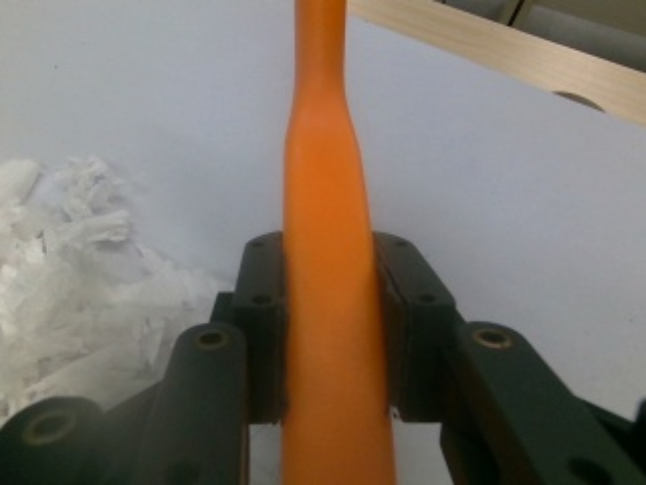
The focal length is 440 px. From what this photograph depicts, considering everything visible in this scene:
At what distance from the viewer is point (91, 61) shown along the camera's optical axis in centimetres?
25.2

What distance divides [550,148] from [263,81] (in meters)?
0.17

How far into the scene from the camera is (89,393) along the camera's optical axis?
150mm

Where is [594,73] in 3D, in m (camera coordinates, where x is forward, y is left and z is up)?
(0.344, -0.203, 0.127)

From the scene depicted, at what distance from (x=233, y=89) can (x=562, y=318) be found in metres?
0.20

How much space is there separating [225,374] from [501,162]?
8.78 inches

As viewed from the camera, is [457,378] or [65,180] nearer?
[457,378]

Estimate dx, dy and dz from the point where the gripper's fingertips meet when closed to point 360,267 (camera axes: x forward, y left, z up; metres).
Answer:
(-0.016, -0.008, 0.001)

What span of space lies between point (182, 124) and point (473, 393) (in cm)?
21.2

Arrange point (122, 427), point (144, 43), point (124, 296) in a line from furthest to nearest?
point (144, 43)
point (124, 296)
point (122, 427)

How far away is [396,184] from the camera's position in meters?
0.23

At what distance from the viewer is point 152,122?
230 millimetres

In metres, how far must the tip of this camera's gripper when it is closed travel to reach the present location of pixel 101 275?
0.11

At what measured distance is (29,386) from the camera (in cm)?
14.8

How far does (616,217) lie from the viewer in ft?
0.77

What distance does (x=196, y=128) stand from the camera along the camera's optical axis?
0.23 metres

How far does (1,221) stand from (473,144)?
237mm

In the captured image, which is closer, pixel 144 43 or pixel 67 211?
pixel 67 211

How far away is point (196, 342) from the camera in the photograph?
69 mm

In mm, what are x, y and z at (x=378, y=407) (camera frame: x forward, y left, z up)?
(80, -10, -30)

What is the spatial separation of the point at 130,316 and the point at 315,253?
4.12 inches

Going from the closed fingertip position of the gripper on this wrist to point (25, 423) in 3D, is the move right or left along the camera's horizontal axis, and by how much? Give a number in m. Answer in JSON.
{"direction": "left", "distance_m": 0.038}

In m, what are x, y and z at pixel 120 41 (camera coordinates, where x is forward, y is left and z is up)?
(0.266, 0.128, 0.127)

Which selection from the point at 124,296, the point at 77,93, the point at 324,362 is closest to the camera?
the point at 324,362

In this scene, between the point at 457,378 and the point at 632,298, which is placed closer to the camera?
the point at 457,378

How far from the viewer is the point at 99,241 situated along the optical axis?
0.607ft

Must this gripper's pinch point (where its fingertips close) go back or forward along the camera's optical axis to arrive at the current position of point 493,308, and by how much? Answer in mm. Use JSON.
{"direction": "forward", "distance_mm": 81}
